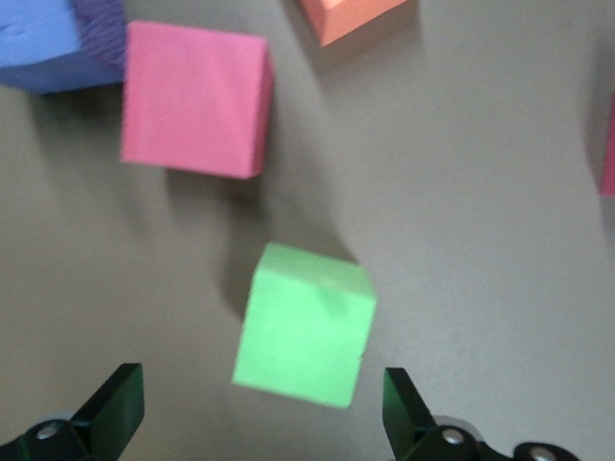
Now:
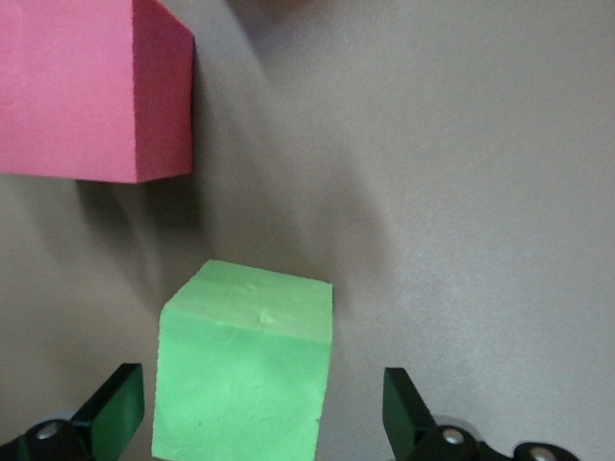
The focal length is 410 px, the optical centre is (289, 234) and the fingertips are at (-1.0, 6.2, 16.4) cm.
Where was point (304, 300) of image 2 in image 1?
[348, 274]
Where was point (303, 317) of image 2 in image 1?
[351, 285]
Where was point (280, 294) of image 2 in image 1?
[331, 268]
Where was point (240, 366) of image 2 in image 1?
[306, 316]
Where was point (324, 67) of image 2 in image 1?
[370, 103]
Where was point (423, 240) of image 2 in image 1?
[431, 237]
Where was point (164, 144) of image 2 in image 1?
[259, 152]
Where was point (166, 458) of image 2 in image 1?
[243, 383]
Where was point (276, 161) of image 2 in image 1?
[326, 170]
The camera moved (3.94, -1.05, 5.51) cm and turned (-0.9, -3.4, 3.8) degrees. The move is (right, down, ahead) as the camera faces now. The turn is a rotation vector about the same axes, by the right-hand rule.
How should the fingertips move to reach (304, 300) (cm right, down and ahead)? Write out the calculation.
In image 1: (348, 274)
Lens distortion: small
Corrected for the turn = (348, 274) rotated by (0.9, 3.4, -3.8) degrees = (375, 263)
Shift in x = 375 − 304 = 71 px
Pixels from centre = 375 − 289 = 86 px
Depth = (focal length × move right − pixels from centre × move ahead) ÷ shift = (410 × 3.94 − 86 × 5.51) ÷ 71 = (1615.4 − 473.86) ÷ 71 = 1141.54 ÷ 71 = 16.1 cm
Right of the camera = (x − centre x) × depth ÷ focal length = (304 − 289) × 16.1 ÷ 410 = 0.6 cm
Down from the camera = (y − centre y) × depth ÷ focal length = (300 − 234) × 16.1 ÷ 410 = 2.6 cm
Offset = (right, down, depth) − fingertips = (0.6, 2.6, 16.1) − (-1.0, 6.2, 16.4) = (1.6, -3.6, -0.3) cm
If I closed now, would that point be between the fingertips? no
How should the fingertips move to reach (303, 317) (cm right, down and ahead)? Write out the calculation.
In image 1: (351, 285)
Lens distortion: small
Corrected for the turn = (351, 285) rotated by (0.9, 3.4, -3.8) degrees = (379, 274)
Shift in x = 379 − 303 = 76 px
Pixels from centre = 379 − 289 = 90 px
Depth = (focal length × move right − pixels from centre × move ahead) ÷ shift = (410 × 3.94 − 90 × 5.51) ÷ 76 = (1615.4 − 495.9) ÷ 76 = 1119.5 ÷ 76 = 14.7 cm
Right of the camera = (x − centre x) × depth ÷ focal length = (303 − 289) × 14.7 ÷ 410 = 0.5 cm
Down from the camera = (y − centre y) × depth ÷ focal length = (317 − 234) × 14.7 ÷ 410 = 3.0 cm
Offset = (right, down, depth) − fingertips = (0.5, 3.0, 14.7) − (-1.0, 6.2, 16.4) = (1.5, -3.2, -1.7) cm
If I closed now, would that point be between the fingertips? no
